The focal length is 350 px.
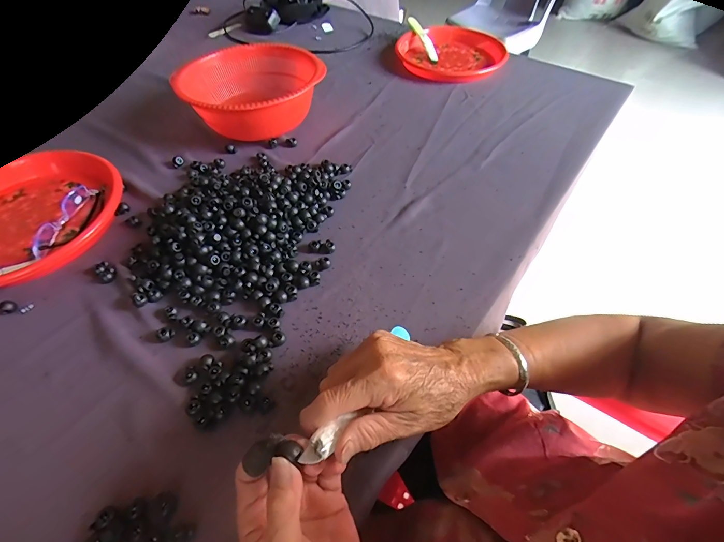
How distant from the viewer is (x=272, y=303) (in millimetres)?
399

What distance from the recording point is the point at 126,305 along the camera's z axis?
0.40 meters

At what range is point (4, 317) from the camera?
1.305 feet

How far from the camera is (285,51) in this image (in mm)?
573

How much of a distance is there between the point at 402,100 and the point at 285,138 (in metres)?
0.23

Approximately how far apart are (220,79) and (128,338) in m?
0.48

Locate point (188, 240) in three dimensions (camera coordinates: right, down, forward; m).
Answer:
(-0.207, -0.036, 0.414)

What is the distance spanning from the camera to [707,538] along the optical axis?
16.2 cm

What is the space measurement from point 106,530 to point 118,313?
0.21 m

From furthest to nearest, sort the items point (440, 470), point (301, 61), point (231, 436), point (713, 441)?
point (301, 61)
point (440, 470)
point (231, 436)
point (713, 441)

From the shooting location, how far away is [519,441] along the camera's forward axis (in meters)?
0.37

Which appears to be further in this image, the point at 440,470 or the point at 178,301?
the point at 178,301

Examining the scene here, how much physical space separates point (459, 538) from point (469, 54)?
2.618 feet

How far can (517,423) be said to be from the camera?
39.3 centimetres

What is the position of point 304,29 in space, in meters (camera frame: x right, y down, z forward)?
(-0.136, -0.576, 0.822)

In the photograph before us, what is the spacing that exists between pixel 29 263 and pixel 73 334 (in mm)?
132

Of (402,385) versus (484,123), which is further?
(484,123)

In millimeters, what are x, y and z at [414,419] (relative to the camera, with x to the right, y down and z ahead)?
(37, 104, 241)

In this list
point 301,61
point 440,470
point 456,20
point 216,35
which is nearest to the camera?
point 440,470

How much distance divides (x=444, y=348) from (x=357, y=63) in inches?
26.08

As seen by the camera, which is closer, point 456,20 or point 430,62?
point 430,62

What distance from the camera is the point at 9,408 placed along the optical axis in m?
0.34

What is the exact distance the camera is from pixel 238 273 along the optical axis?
16.15 inches
